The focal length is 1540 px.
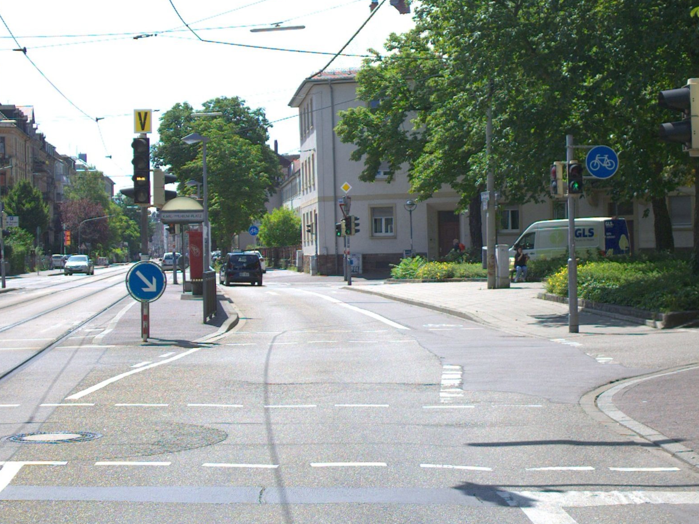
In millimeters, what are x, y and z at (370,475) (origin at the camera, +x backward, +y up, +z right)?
(-10445, -1443, 141)

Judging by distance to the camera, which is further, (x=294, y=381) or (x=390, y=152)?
(x=390, y=152)

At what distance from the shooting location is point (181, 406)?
50.3ft

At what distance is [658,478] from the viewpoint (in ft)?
35.3

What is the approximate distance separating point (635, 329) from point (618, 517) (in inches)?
851

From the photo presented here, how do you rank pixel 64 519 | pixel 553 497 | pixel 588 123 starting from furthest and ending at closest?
pixel 588 123 > pixel 553 497 > pixel 64 519

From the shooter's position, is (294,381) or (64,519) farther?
(294,381)

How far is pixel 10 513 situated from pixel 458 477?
10.3ft

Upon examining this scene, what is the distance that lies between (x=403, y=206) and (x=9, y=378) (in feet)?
201

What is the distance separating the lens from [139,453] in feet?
37.5

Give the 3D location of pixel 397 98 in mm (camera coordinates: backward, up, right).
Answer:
(-72490, 7669, 2283)

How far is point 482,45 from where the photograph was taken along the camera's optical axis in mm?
32552

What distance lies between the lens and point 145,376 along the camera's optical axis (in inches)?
760

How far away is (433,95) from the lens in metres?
72.0

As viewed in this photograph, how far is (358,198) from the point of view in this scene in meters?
67.6

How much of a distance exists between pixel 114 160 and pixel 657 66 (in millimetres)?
11573

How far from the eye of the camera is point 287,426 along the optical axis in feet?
44.4

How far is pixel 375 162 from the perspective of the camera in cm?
7346

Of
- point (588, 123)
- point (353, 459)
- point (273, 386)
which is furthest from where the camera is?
point (588, 123)

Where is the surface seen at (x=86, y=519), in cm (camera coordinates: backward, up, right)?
(-858, -143, -147)

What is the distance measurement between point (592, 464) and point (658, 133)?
924 inches

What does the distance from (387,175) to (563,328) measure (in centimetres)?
4274
